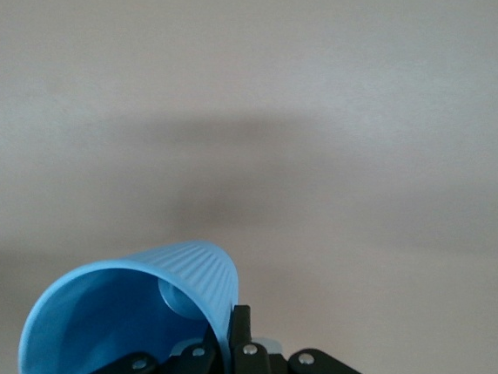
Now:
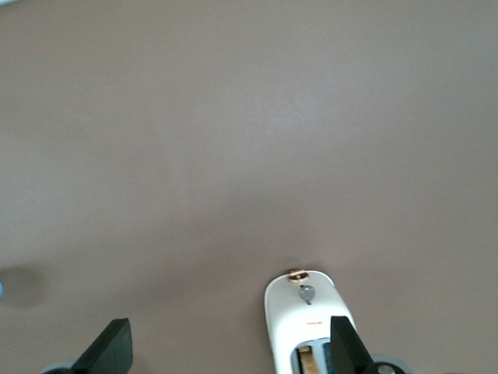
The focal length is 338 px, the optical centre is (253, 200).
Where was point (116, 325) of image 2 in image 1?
on the gripper
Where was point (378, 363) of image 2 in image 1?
on the gripper
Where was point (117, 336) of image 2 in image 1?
on the gripper
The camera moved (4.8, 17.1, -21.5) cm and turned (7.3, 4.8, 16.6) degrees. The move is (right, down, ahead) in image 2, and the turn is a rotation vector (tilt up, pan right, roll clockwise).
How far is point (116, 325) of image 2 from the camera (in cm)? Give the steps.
In image 1: it moves with the camera, so can't triangulate
Depth by eye ≈ 14.1 cm
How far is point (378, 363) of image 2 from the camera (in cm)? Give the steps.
In image 1: it moves with the camera, so can't triangulate
Depth by eye ≈ 10.8 cm
